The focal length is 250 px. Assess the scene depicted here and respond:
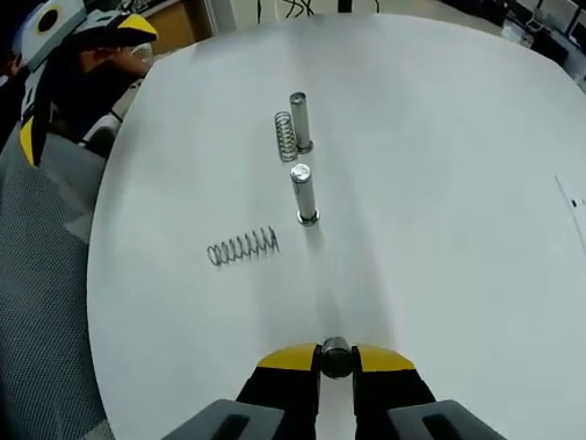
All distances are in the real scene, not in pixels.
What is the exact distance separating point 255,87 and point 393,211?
8.59 inches

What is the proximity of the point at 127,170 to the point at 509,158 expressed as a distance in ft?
1.460

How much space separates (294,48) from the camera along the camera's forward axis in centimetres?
30.4

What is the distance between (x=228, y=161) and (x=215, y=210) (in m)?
0.050

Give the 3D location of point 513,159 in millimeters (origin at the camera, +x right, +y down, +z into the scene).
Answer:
(239, -76, 186)

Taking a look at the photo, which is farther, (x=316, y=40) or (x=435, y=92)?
(x=316, y=40)

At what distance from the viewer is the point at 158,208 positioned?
21.5 centimetres

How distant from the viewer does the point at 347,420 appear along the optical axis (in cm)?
12.3

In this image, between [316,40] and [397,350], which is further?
[316,40]

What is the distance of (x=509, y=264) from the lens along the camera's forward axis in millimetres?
145

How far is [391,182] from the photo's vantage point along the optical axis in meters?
0.190

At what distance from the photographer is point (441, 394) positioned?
0.118 meters

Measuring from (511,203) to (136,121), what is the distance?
47.9cm

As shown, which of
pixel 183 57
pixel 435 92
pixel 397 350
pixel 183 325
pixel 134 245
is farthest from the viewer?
pixel 183 57

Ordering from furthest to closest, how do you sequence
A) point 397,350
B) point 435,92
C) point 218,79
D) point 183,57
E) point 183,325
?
point 183,57 > point 218,79 > point 435,92 > point 183,325 > point 397,350

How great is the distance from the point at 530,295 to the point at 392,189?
161mm

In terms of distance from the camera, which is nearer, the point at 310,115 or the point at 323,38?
the point at 310,115

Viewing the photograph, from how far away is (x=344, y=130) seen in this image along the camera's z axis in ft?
0.720

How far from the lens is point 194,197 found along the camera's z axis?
212 mm

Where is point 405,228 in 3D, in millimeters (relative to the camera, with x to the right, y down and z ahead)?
(85, 5, 173)

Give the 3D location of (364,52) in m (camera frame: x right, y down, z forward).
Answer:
(0.090, -0.242, 0.282)

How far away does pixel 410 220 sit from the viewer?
17.5 centimetres

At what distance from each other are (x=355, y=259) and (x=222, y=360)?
0.123 m
